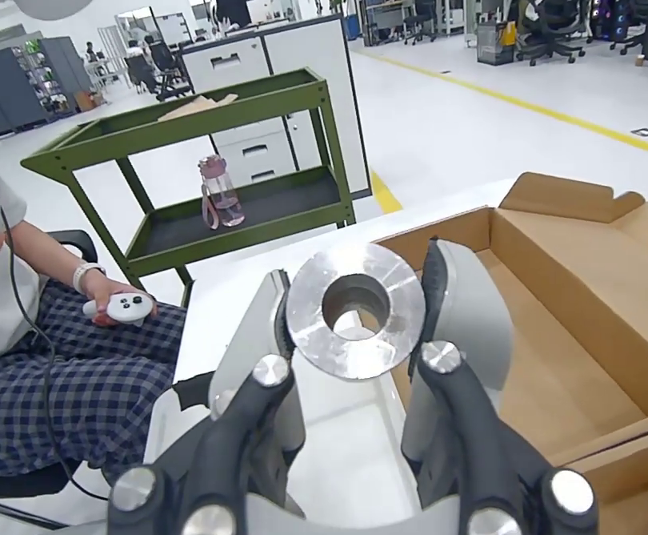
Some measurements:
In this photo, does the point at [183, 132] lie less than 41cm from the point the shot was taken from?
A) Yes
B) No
B

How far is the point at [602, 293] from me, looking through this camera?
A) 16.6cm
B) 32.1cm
B

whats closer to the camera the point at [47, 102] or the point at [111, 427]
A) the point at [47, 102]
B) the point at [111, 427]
B

